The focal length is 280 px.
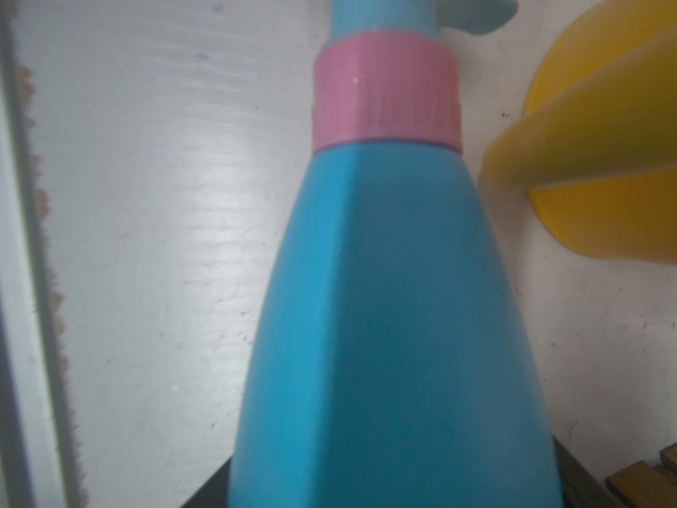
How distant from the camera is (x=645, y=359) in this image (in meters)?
0.12

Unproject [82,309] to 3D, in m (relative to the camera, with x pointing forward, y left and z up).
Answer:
(0.103, 0.082, -0.017)

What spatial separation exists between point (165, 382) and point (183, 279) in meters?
0.04

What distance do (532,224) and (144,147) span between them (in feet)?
0.47

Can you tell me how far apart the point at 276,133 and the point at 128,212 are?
5.3cm

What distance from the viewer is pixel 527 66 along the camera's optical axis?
4.08 inches

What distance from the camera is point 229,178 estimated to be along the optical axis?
0.333 ft

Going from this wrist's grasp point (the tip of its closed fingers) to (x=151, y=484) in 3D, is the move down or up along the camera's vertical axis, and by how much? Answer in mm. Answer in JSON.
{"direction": "down", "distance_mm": 25}

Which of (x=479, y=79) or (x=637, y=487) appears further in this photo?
(x=479, y=79)

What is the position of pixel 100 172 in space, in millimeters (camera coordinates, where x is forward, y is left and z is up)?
(99, 73, 23)

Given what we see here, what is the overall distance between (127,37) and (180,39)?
0.56 inches

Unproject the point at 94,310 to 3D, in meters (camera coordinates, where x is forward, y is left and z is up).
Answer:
(0.103, 0.079, -0.017)

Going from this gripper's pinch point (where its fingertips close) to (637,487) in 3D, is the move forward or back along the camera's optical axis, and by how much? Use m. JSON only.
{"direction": "back", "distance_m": 0.040}

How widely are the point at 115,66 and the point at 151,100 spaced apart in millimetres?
12

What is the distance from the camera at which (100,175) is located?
99mm

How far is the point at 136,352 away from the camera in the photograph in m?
0.11

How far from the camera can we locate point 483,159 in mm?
105

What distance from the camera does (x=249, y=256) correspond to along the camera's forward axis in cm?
10.5

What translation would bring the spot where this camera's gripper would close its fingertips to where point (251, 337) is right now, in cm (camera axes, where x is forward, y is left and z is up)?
(1.7, 4.8, 2.5)

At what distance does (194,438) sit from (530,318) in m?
0.14

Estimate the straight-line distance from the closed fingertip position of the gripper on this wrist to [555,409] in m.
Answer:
0.10

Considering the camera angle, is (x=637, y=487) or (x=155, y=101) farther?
(x=155, y=101)

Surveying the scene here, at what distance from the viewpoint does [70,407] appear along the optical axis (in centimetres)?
10.6

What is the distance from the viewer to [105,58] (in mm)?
96
